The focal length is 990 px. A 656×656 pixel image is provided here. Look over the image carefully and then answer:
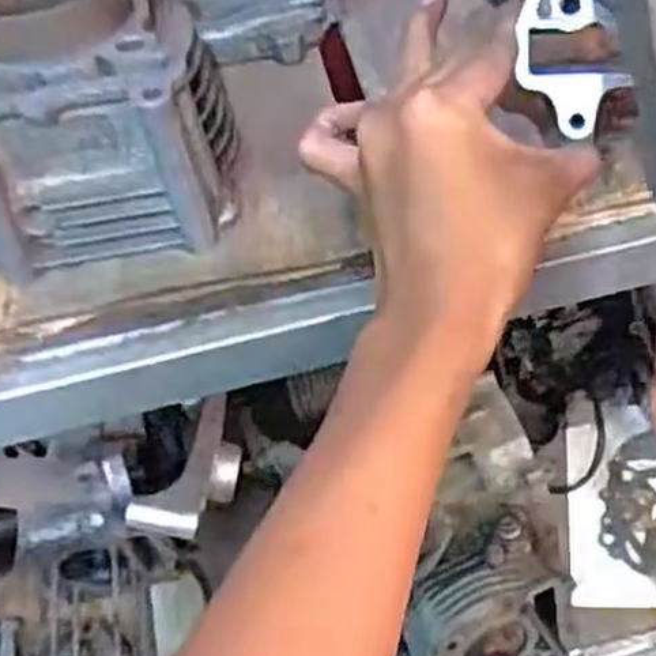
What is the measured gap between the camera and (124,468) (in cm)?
80.0

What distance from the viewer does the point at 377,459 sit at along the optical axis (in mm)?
347

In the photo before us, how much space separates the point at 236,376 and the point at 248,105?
0.149 m

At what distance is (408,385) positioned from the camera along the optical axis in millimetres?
361

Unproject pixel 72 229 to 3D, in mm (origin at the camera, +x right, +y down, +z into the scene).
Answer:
(-101, -39, 426)

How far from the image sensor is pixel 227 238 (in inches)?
17.06

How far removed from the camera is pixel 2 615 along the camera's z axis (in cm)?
98.2

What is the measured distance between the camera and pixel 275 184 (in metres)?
0.459

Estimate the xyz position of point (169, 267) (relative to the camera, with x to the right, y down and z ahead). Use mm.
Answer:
(-63, -24, 428)

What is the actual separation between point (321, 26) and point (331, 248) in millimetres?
168

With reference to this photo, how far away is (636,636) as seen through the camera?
89.3 centimetres

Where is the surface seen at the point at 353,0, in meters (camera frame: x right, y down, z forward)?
(0.016, -0.180, 0.560)

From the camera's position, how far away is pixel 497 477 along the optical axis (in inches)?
30.76

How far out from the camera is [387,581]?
0.339 m

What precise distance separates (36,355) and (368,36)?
0.241 metres
